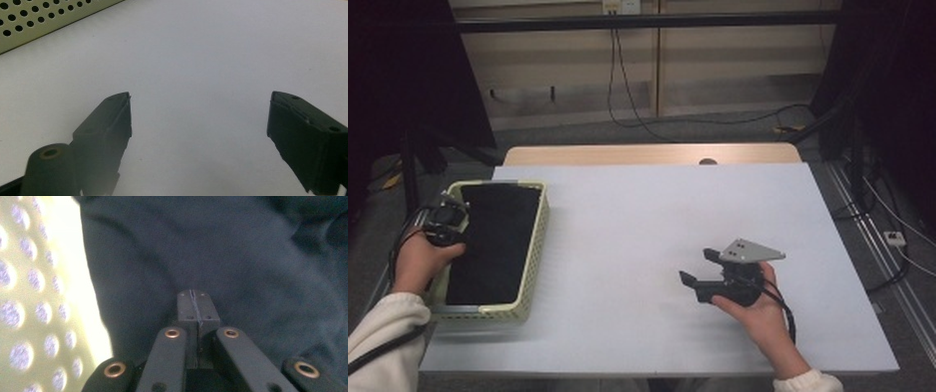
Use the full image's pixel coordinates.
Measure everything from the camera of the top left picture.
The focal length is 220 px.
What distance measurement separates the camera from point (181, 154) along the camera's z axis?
16.4 cm

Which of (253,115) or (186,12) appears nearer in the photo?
(253,115)

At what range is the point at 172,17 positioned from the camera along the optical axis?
1.042 feet

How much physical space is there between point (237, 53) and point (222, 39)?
0.107ft

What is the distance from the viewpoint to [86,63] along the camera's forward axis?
0.261 m

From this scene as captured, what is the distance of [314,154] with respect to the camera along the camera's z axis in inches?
2.76

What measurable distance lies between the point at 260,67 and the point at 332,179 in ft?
0.550

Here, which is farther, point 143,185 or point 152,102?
point 152,102

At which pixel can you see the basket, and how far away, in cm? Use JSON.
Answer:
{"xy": [44, 8], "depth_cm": 30.5}

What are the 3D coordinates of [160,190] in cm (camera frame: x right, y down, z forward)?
(-0.9, 6.2, 14.7)

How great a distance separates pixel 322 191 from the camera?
2.78 inches

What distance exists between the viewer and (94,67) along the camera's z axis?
25.5 centimetres

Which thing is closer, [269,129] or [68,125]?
[269,129]

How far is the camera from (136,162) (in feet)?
0.537

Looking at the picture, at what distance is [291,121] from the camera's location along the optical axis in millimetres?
81

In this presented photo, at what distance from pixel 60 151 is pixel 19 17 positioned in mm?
309

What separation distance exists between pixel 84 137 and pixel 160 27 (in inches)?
10.19

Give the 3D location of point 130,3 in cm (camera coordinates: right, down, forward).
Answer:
(-7.6, -16.4, 37.2)
